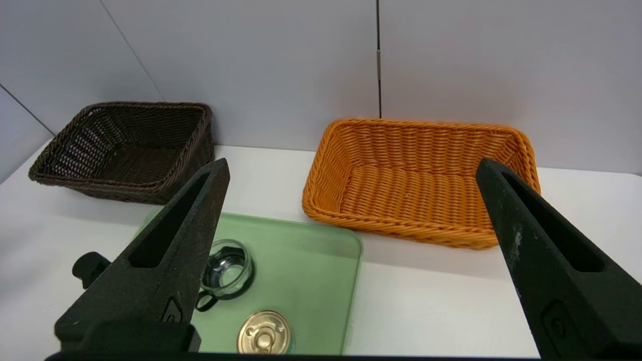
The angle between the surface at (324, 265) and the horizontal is 0°.
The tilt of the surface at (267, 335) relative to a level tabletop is 2°.
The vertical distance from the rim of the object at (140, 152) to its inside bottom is 100 mm.
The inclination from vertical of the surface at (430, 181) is 89°.
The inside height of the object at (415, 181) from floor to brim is 79 mm.
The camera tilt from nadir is 41°.
